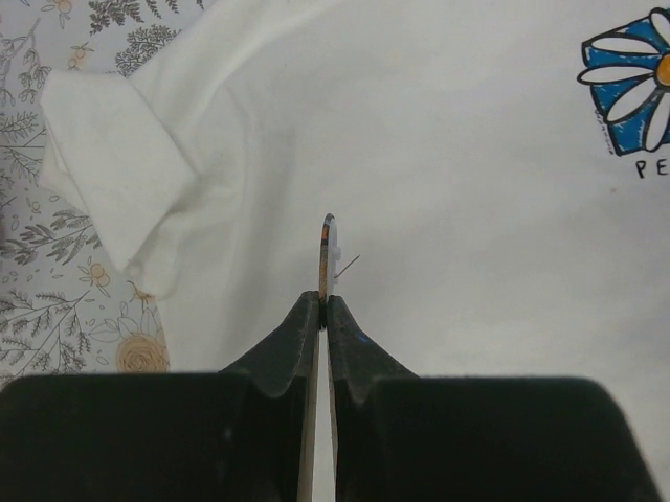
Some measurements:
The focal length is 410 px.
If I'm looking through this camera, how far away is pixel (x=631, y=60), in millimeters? ~222 mm
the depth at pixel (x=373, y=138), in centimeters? ~24.9 cm
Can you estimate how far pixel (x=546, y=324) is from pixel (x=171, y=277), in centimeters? ~23.7 cm
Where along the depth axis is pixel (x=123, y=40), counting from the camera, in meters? ~0.275 m
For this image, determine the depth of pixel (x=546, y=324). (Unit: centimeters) ~24.0 cm
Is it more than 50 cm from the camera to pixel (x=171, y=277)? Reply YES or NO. NO
